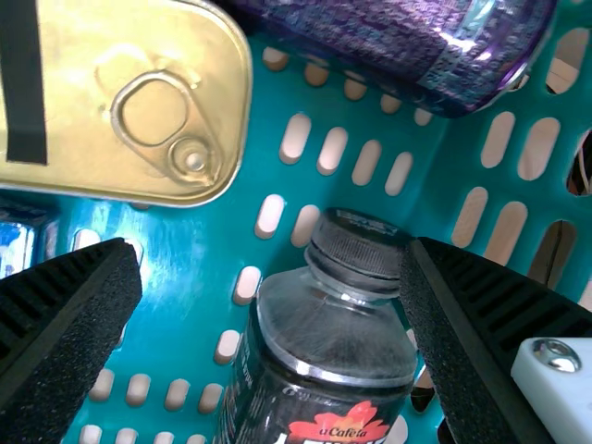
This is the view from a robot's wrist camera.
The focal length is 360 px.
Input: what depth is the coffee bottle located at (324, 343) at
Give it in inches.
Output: About 5.0 in
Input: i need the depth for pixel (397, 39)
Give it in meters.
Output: About 0.102 m
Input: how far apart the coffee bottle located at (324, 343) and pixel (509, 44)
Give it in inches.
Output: About 4.3 in
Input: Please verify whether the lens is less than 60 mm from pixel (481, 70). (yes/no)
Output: No
